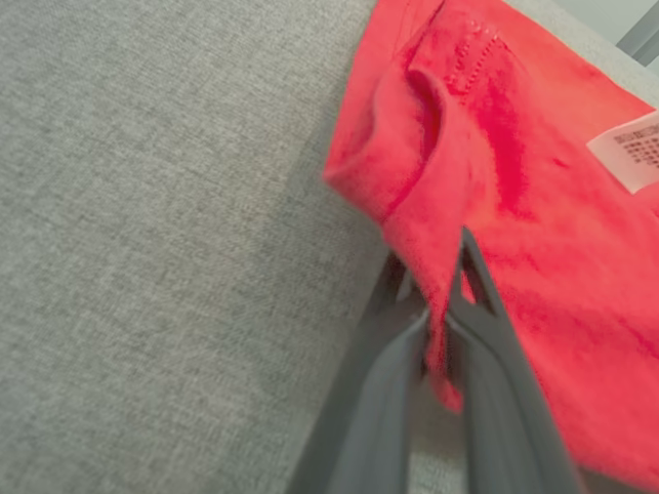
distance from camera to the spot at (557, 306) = 13.1 cm.
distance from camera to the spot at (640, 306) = 13.5 cm.
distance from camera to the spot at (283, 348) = 12.4 cm.
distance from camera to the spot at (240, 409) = 11.6 cm.
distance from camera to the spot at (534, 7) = 27.7 cm.
